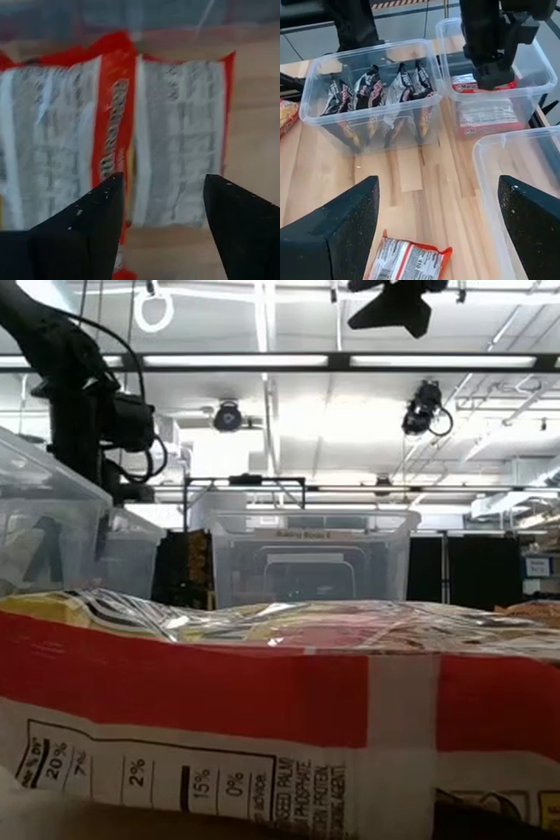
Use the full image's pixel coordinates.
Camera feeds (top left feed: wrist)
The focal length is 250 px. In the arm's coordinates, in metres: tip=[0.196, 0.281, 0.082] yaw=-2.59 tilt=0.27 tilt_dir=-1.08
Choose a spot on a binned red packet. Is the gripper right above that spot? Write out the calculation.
Binned red packet: at (112, 136)
Where the gripper would land: (159, 165)
Offset right in the image: about -0.028 m
Offset up in the image: about 0.020 m
Image right, in the arm's axes = (cos(yaw), sin(yaw)) = (cos(-2.59), sin(-2.59)) = (-0.852, -0.524)
Image up, in the arm's axes = (-sin(yaw), cos(yaw)) = (0.524, -0.852)
Move = offset right * image right + offset up * image up = -0.028 * (-0.852, -0.524) + 0.020 * (0.524, -0.852) = (0.034, -0.002) m
New position = tip + move = (0.196, 0.281) + (0.034, -0.002) = (0.230, 0.279) m
Length of the move = sqrt(0.034^2 + (-0.002)^2) = 0.034 m
Lined up (within 0.02 m)? 0.034 >= 0.02, so no
